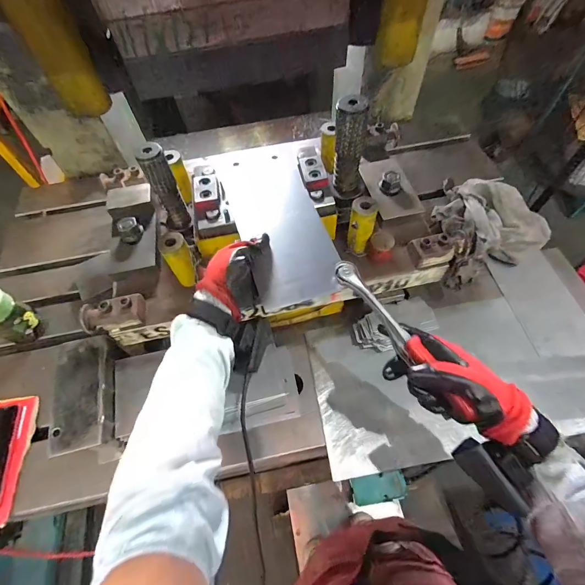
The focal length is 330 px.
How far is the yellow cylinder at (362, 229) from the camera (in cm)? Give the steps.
Opposite edges: (366, 196), (357, 255)
True size ≈ 9.9 cm
Size in pixels = sqrt((366 - 357)^2 + (255 - 196)^2) = 60 px
Distance = focal length * true size / size in pixels = 330 * 9.9 / 60 = 54.5 cm
